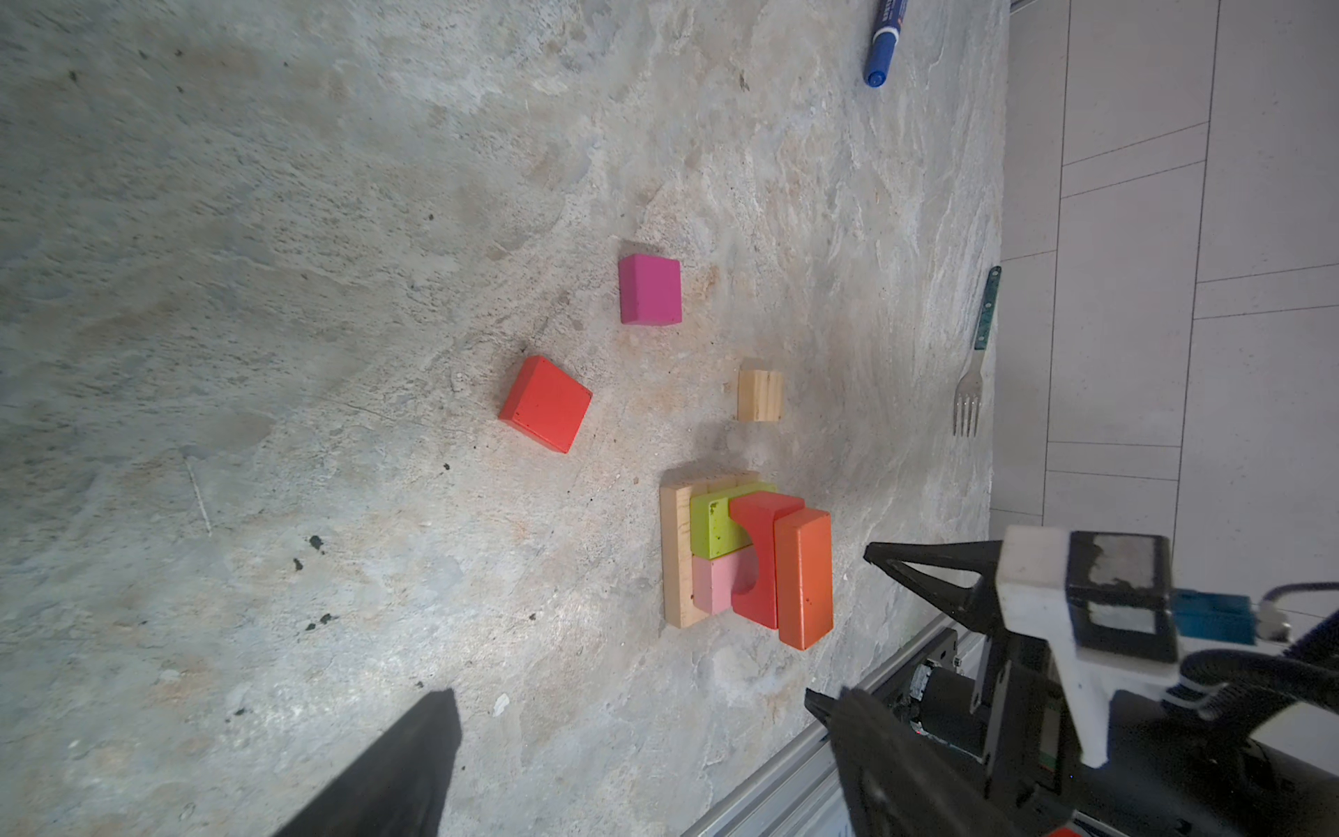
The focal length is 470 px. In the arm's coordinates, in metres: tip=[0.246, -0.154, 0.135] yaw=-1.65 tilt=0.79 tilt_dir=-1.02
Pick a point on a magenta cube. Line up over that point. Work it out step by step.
Magenta cube: at (648, 274)
Where the gripper would land: (442, 571)
Gap right in the picture ≈ 0.093 m
Gap up in the picture ≈ 0.127 m
Picture right, in the arm's axes = (cos(yaw), sin(yaw)) = (cos(-1.65), sin(-1.65)) = (-0.079, -0.997)
Picture up, in the arm's axes = (-sin(yaw), cos(yaw)) = (0.997, -0.079)
Move = gap right × picture right + gap up × picture up = 0.093 × (-0.079, -0.997) + 0.127 × (0.997, -0.079) = (0.119, -0.103) m
Target = tip + move = (0.246, -0.154) + (0.119, -0.103) = (0.365, -0.257) m
Distance to move = √(0.119² + (-0.103)²) = 0.157 m
Already lined up (within 0.02 m)? 0.157 ≥ 0.02, so no
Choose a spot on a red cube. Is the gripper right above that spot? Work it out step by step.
Red cube: at (546, 405)
Where the gripper would land: (442, 571)
Gap right in the picture ≈ 0.038 m
Gap up in the picture ≈ 0.064 m
Picture right, in the arm's axes = (cos(yaw), sin(yaw)) = (cos(-1.65), sin(-1.65)) = (-0.079, -0.997)
Picture up, in the arm's axes = (-sin(yaw), cos(yaw)) = (0.997, -0.079)
Move = gap right × picture right + gap up × picture up = 0.038 × (-0.079, -0.997) + 0.064 × (0.997, -0.079) = (0.061, -0.043) m
Target = tip + move = (0.246, -0.154) + (0.061, -0.043) = (0.307, -0.197) m
Distance to move = √(0.061² + (-0.043)²) = 0.075 m
Lined up (within 0.02 m)? 0.075 ≥ 0.02, so no
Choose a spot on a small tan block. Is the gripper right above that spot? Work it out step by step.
Small tan block: at (760, 381)
Where the gripper would land: (442, 571)
Gap right in the picture ≈ 0.186 m
Gap up in the picture ≈ 0.082 m
Picture right, in the arm's axes = (cos(yaw), sin(yaw)) = (cos(-1.65), sin(-1.65)) = (-0.079, -0.997)
Picture up, in the arm's axes = (-sin(yaw), cos(yaw)) = (0.997, -0.079)
Move = gap right × picture right + gap up × picture up = 0.186 × (-0.079, -0.997) + 0.082 × (0.997, -0.079) = (0.067, -0.192) m
Target = tip + move = (0.246, -0.154) + (0.067, -0.192) = (0.313, -0.346) m
Distance to move = √(0.067² + (-0.192)²) = 0.203 m
Lined up (within 0.02 m)? 0.203 ≥ 0.02, so no
